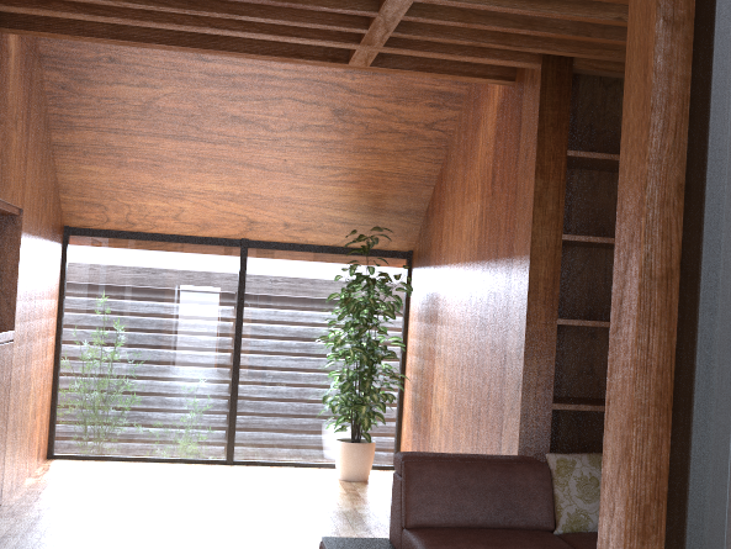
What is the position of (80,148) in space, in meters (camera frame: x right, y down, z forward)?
(-1.73, -0.77, 6.78)

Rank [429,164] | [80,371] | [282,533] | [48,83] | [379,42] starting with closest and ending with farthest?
[379,42]
[282,533]
[48,83]
[429,164]
[80,371]

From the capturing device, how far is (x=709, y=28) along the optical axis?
137 centimetres

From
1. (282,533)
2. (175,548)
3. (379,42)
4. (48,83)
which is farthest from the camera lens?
(48,83)

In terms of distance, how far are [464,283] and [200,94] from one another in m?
1.87

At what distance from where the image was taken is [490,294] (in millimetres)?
5486

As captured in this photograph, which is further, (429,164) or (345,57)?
(429,164)

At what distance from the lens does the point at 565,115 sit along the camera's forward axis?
15.9 feet

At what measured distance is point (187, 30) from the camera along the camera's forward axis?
473 centimetres

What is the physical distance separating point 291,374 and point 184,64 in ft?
8.07

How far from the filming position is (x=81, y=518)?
18.4ft

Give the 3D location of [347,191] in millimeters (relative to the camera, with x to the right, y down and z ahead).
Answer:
(-118, -541, 7178)

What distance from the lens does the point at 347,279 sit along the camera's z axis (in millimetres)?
7249

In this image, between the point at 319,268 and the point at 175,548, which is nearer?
the point at 175,548

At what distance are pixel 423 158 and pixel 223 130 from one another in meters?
1.25

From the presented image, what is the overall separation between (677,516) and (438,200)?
5669 mm

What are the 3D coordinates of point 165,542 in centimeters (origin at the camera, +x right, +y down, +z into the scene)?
(-93, 125, 519)

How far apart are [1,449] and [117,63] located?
216 centimetres

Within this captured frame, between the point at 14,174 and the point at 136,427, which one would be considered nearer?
the point at 14,174

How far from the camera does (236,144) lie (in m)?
6.76

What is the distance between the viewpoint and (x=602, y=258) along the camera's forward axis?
17.4 ft

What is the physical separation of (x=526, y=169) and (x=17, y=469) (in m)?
3.40

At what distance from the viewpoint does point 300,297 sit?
303 inches
